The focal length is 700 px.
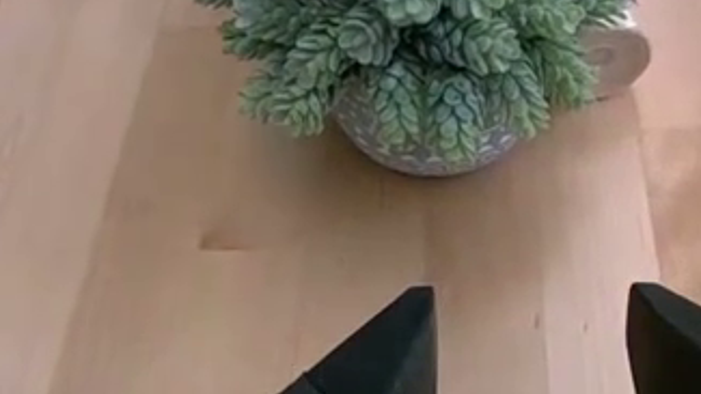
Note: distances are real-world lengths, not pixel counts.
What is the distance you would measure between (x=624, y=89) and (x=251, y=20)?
16.9 cm

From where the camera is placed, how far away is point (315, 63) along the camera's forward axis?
22.9cm

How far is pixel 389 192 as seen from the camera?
303 millimetres

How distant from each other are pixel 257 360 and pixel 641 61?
0.199 metres

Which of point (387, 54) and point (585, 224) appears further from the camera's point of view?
point (585, 224)

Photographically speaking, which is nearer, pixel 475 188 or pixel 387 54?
pixel 387 54

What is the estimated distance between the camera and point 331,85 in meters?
0.243

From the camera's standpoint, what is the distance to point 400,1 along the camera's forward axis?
19.4 cm

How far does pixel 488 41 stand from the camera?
21.0 centimetres

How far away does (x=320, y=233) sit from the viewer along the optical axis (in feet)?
0.982

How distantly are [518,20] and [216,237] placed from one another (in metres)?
0.158

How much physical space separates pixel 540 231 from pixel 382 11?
12.4cm

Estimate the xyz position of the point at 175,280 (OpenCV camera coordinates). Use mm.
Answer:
(-69, 34, 301)

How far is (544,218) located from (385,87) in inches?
3.86

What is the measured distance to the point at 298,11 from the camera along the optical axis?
233mm

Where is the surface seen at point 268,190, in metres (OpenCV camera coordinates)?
(-0.034, -0.003, 0.316)

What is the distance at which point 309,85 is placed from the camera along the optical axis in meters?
0.235

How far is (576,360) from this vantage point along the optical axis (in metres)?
0.250

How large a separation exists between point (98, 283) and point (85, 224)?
0.100 ft

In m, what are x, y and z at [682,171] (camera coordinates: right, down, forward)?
(0.141, -0.011, 0.282)

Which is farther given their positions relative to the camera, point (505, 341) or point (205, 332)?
point (205, 332)

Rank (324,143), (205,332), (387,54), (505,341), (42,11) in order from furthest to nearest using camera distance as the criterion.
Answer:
1. (42,11)
2. (324,143)
3. (205,332)
4. (505,341)
5. (387,54)

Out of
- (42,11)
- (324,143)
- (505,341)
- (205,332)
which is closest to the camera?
(505,341)
